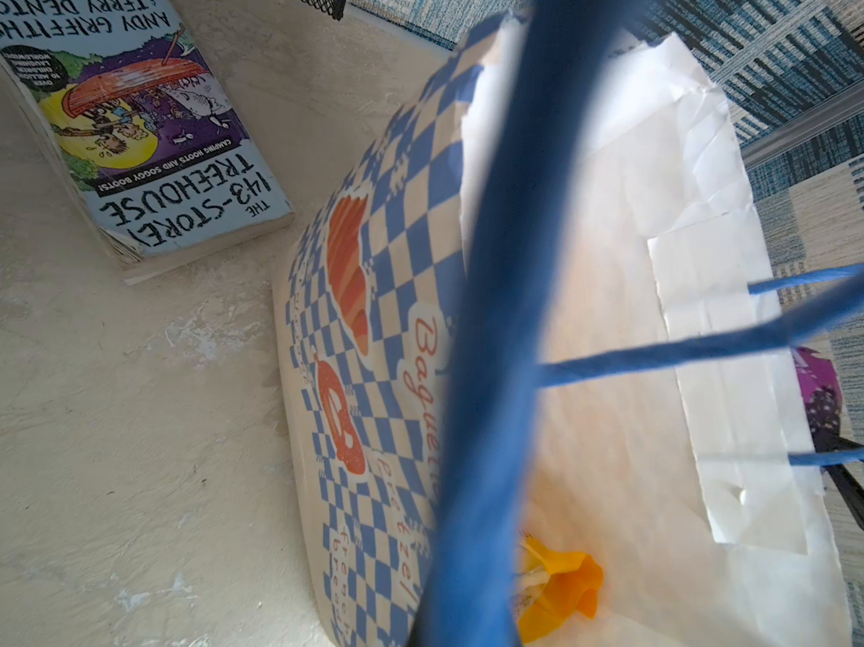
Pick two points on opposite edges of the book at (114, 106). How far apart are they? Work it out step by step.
Physical span ≈ 13.9 cm
Endpoints: (44, 150), (200, 53)
Span in pixels = √((200 - 44)² + (150 - 53)²) = 184 px
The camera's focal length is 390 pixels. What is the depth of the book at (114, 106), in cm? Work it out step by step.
Distance from the camera = focal length × physical span / span in pixels = 390 × 13.9 / 184 = 29.5 cm
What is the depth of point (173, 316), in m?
0.297
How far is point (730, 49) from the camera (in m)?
0.570
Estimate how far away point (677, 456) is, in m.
0.230
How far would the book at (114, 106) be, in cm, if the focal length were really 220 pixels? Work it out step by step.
Distance from the camera = focal length × physical span / span in pixels = 220 × 13.9 / 184 = 16.6 cm
